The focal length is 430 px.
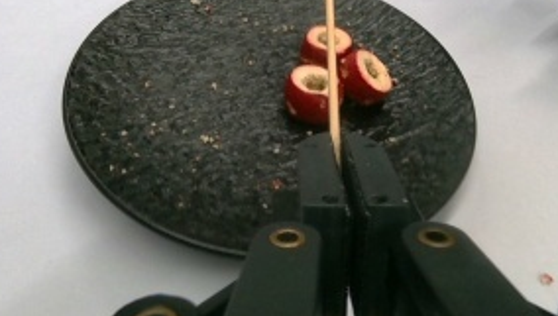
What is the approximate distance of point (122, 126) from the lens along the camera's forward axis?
0.657 feet

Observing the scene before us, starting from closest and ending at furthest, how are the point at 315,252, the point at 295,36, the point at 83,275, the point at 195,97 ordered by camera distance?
the point at 315,252 → the point at 83,275 → the point at 195,97 → the point at 295,36

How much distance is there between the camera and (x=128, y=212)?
16.7 cm

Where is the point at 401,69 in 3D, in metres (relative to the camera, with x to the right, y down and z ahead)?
(0.073, -0.052, 0.249)

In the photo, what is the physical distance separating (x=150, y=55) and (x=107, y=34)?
0.99 inches

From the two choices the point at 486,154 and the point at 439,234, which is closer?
the point at 439,234

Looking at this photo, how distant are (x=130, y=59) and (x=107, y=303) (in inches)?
4.94

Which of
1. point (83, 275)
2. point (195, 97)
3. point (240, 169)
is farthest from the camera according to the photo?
point (195, 97)

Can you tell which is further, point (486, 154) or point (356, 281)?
point (486, 154)

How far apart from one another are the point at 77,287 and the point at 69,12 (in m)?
0.189

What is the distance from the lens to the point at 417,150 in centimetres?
20.9

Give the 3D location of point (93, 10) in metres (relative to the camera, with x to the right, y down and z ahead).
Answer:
(-0.122, -0.097, 0.281)

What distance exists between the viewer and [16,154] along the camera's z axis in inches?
8.18

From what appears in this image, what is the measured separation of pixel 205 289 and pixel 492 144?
0.175 metres

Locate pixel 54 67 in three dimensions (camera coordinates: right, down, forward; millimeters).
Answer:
(-129, -52, 246)

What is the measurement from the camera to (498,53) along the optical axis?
292 millimetres

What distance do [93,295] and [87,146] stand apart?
6.1 centimetres

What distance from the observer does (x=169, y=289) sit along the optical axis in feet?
0.571

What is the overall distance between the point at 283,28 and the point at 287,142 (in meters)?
0.093

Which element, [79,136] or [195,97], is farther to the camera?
[195,97]

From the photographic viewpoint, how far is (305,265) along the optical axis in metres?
0.064

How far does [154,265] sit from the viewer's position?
18.0 centimetres

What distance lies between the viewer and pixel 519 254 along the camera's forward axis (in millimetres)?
196
